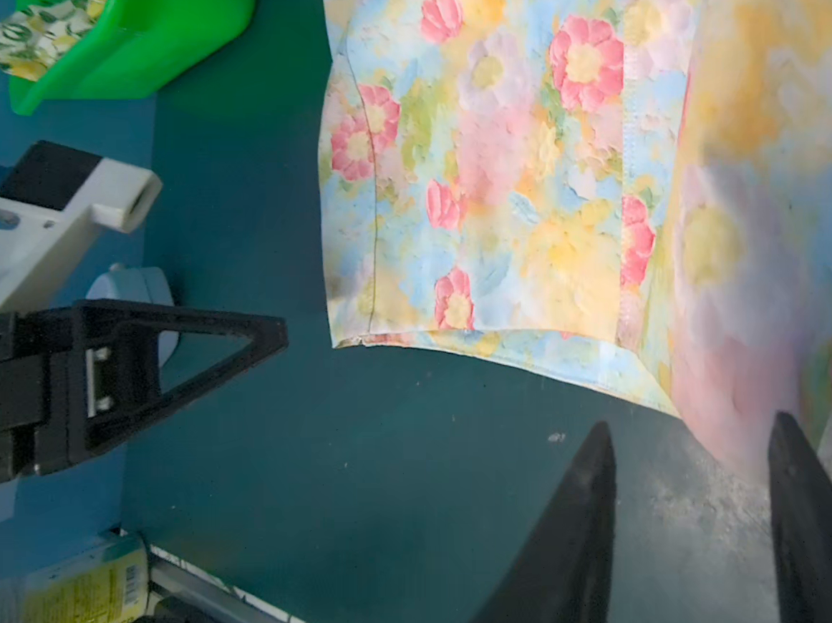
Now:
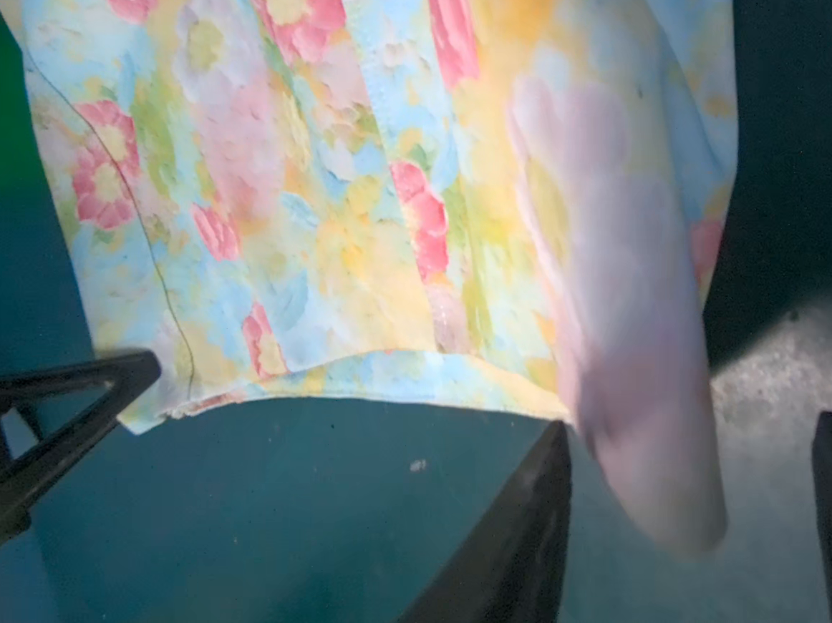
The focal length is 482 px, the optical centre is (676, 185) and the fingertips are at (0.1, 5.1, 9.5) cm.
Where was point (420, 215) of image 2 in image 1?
[634, 238]
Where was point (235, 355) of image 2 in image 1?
[421, 304]
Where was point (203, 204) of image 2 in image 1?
[442, 182]
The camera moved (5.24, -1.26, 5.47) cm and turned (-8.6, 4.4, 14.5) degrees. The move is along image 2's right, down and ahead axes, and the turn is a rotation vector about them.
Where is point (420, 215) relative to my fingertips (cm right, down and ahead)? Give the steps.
Same point in image 1: (634, 238)
Lens distortion: small
With the camera's turn undone = (634, 238) rotated by (8.6, -4.4, -14.5) degrees = (603, 180)
Shift in x = 603 − 420 = 183 px
Pixels from centre = 603 − 676 = -73 px
Depth = (focal length × move right − pixels from centre × move ahead) ÷ shift = (482 × 5.24 − (-73) × 5.47) ÷ 183 = (2525.68 − (-399.31)) ÷ 183 = 2924.99 ÷ 183 = 16.0 cm
Right of the camera = (x − centre x) × depth ÷ focal length = (420 − 676) × 16.0 ÷ 482 = -8.5 cm
Down from the camera = (y − centre y) × depth ÷ focal length = (215 − 185) × 16.0 ÷ 482 = 1.0 cm
Offset = (right, down, depth) − fingertips = (-8.5, 1.0, 16.0) − (0.1, 5.1, 9.5) = (-8.6, -4.1, 6.5) cm
Between the fingers? no
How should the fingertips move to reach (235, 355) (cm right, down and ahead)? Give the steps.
Same point in image 1: (421, 304)
Lens distortion: small
With the camera's turn undone = (421, 304) rotated by (8.6, -4.4, -14.5) degrees = (412, 298)
Shift in x = 412 − 235 = 177 px
Pixels from centre = 412 − 676 = -264 px
Depth = (focal length × move right − pixels from centre × move ahead) ÷ shift = (482 × 5.24 − (-264) × 5.47) ÷ 177 = (2525.68 − (-1444.08)) ÷ 177 = 3969.76 ÷ 177 = 22.4 cm
Right of the camera ≈ -20.5 cm
Down from the camera ≈ 7.4 cm
Offset = (right, down, depth) − fingertips = (-20.5, 7.4, 22.4) − (0.1, 5.1, 9.5) = (-20.6, 2.3, 12.9) cm
Between the fingers? no
